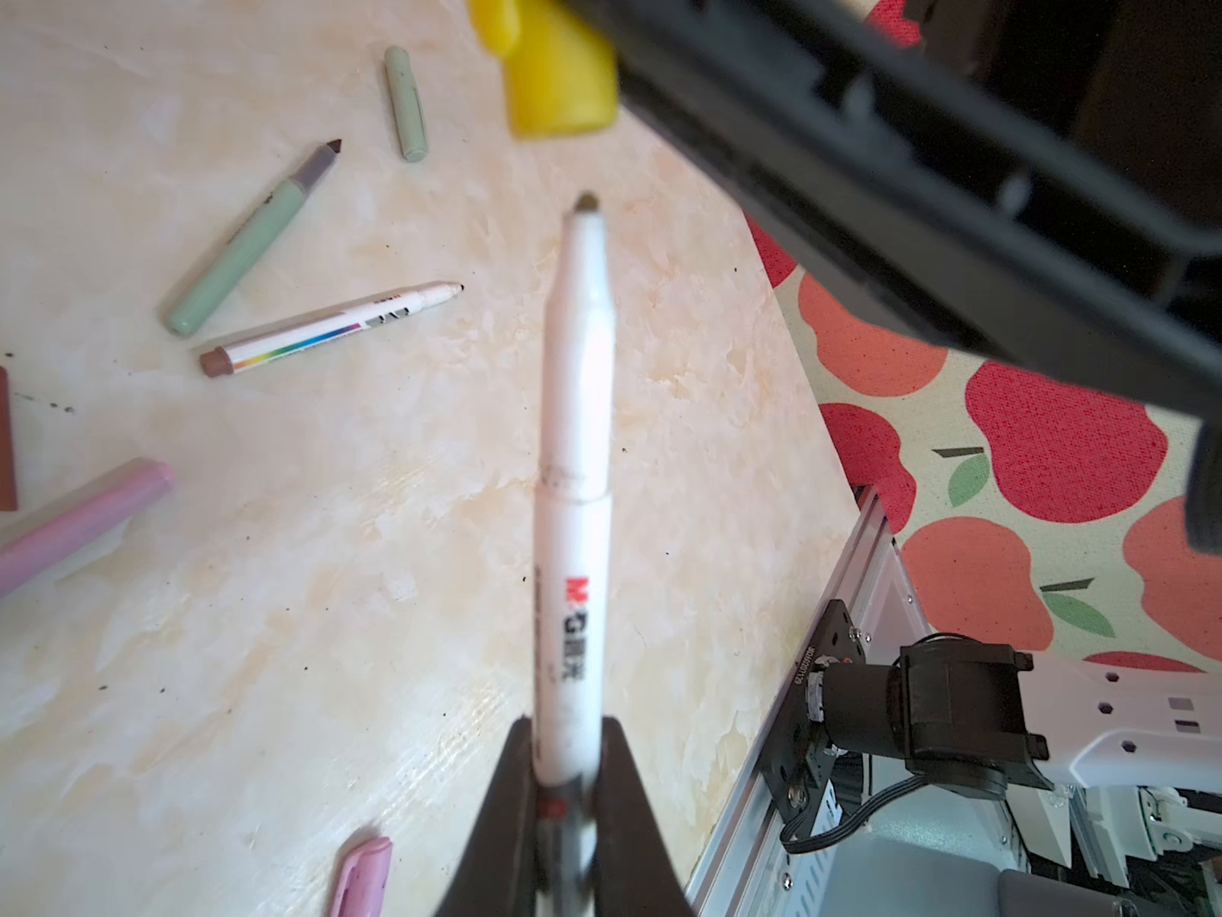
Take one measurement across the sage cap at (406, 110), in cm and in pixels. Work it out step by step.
Actual size ≈ 6.0 cm
Opposite edges: (393, 47), (417, 161)
Size in the image = √((417 − 393)² + (161 − 47)²) = 116 px
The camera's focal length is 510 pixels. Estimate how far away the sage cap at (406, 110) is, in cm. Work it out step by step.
Depth = focal length × actual size ÷ size in the image = 510 × 6.0 ÷ 116 = 26.4 cm
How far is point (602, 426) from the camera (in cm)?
6.3
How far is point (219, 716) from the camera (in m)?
0.179
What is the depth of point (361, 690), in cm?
21.0
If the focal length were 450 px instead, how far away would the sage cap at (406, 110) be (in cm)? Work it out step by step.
Depth = focal length × actual size ÷ size in the image = 450 × 6.0 ÷ 116 = 23.3 cm
